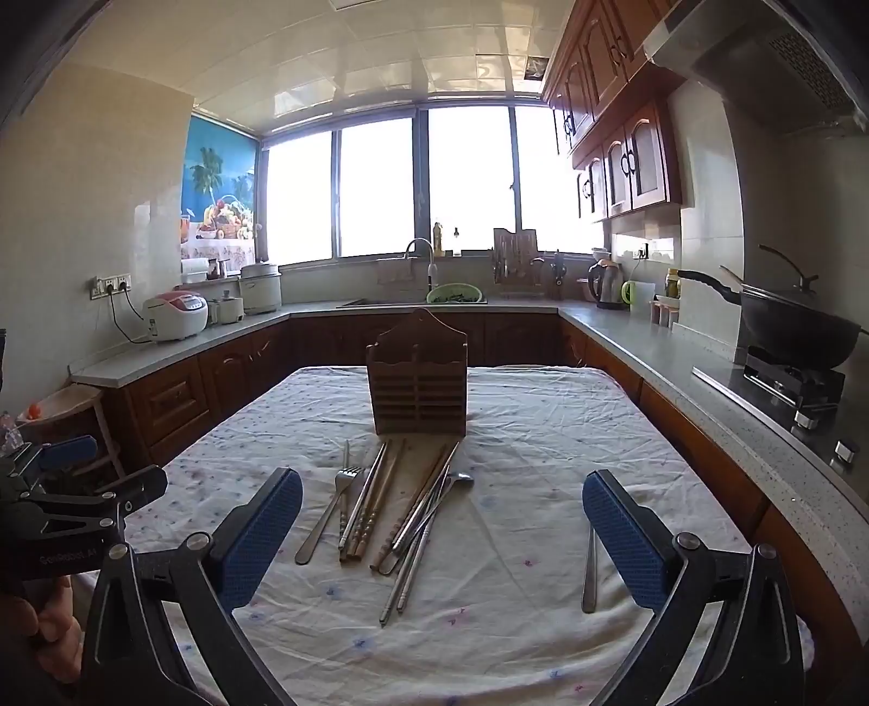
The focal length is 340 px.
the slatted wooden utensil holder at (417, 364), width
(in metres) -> 0.145 metres
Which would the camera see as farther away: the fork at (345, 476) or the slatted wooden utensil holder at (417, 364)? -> The slatted wooden utensil holder
